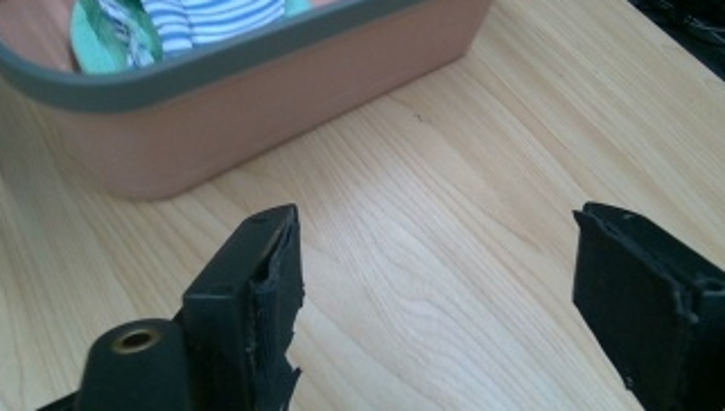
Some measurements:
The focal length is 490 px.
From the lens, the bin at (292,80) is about 22.3 cm away.
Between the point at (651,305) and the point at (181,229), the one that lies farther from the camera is the point at (181,229).
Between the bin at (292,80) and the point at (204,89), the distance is 4.5 cm.
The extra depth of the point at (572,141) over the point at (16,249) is 8.4 cm.
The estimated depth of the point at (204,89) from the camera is 19.0 cm.
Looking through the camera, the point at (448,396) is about 21.5 cm away.
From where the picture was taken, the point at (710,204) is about 29.8 cm away.
